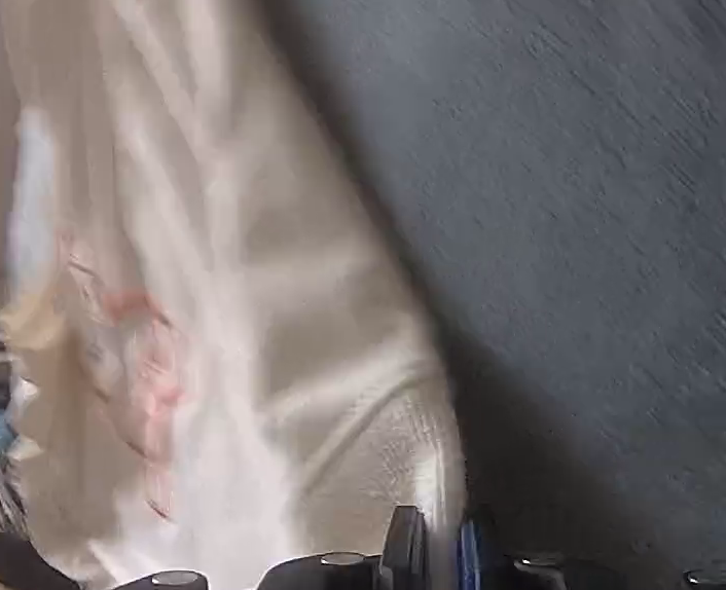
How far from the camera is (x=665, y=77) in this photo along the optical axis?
0.110 meters

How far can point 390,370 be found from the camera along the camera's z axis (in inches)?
5.48

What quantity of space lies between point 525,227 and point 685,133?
0.129ft

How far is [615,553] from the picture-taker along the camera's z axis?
0.421 ft

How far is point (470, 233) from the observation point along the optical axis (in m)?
0.154

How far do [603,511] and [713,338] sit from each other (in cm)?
4.1

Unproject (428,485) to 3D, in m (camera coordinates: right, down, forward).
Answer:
(0.011, 0.033, 0.131)

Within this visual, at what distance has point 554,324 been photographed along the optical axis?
13.7 cm

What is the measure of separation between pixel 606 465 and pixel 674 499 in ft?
0.050

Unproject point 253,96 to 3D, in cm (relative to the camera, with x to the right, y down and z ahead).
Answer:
(-2.9, -5.2, 19.5)

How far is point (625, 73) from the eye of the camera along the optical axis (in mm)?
117

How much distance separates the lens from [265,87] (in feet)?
0.641

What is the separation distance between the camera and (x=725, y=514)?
0.354 ft

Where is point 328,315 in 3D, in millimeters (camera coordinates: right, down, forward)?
(-7, 4, 151)

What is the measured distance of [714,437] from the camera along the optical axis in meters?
0.109
